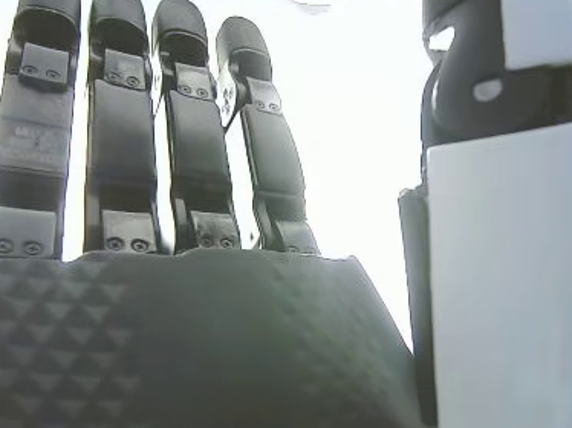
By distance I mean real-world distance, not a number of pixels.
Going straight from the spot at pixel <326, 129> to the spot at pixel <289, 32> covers 0.104 meters.
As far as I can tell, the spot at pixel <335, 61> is 0.540 meters from the camera.
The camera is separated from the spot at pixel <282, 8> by 0.511 meters.
